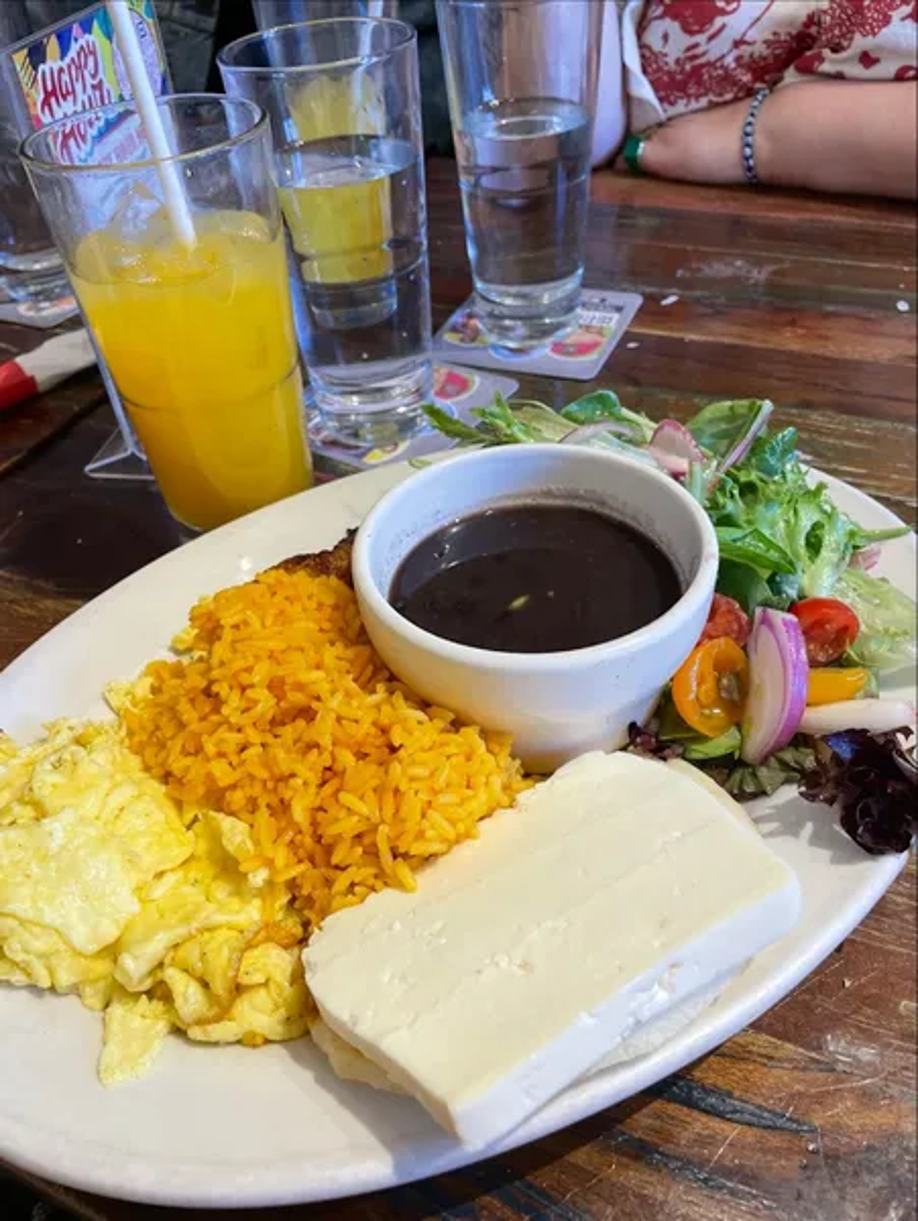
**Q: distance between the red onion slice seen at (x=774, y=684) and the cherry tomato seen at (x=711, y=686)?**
Just about 1.9 centimetres.

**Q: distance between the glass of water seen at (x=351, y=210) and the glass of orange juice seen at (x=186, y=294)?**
Just about 9.1 centimetres.

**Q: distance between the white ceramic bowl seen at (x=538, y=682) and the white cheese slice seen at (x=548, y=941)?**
Just about 6.8 centimetres.

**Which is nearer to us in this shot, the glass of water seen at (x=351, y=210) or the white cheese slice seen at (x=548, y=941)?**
the white cheese slice

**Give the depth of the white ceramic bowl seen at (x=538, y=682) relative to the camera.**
Close to 36.7 centimetres.

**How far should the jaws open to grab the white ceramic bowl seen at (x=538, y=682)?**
Somewhere near 9.3 centimetres.

